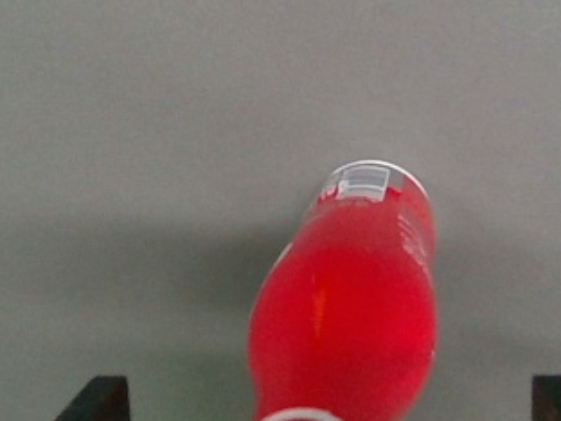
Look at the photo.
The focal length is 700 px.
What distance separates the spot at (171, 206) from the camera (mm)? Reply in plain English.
That's 312 millimeters.
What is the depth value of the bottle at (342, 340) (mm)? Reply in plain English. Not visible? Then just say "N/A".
Around 170 millimeters.
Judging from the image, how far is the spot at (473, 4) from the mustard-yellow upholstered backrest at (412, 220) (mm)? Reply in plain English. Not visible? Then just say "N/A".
N/A
